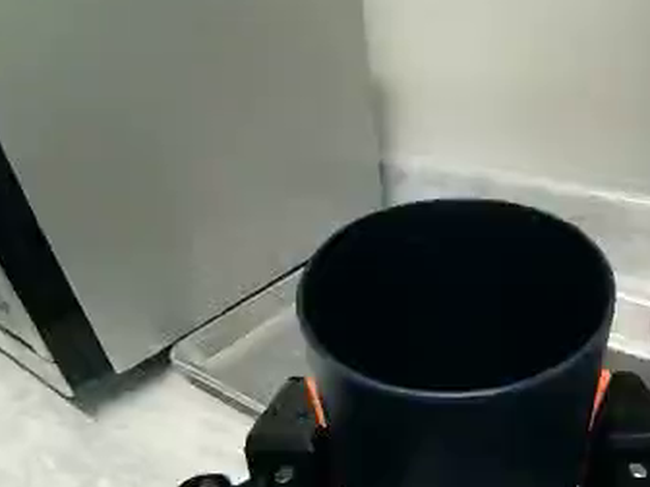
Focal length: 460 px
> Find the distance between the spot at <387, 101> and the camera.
61.9 centimeters.
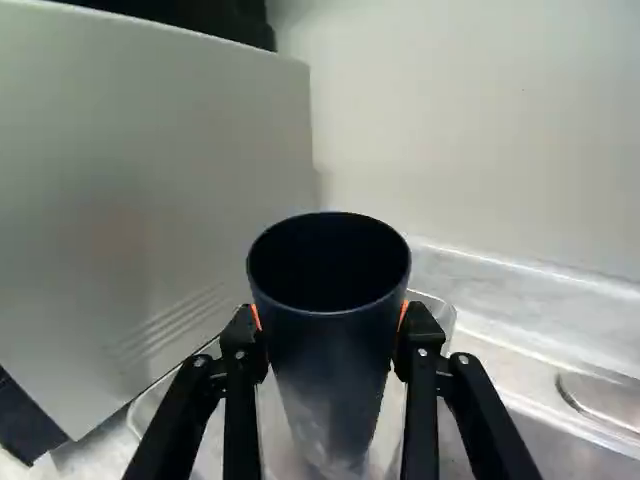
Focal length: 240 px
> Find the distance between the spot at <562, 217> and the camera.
28.2 centimeters.
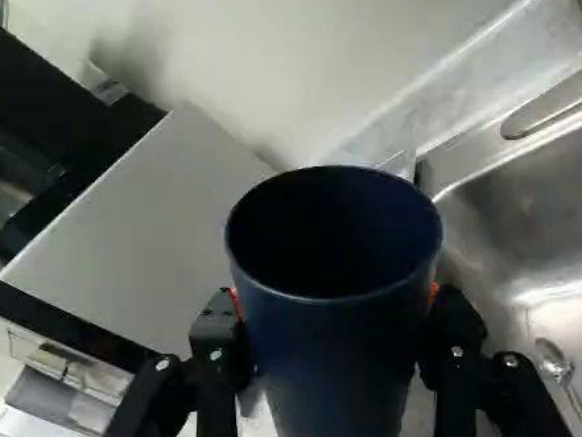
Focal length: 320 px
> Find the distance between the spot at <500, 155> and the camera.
34.0 centimeters.
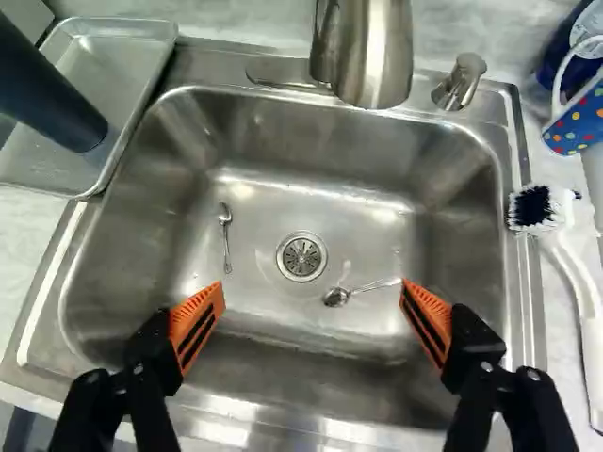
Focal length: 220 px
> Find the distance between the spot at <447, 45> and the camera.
34.9 centimeters.
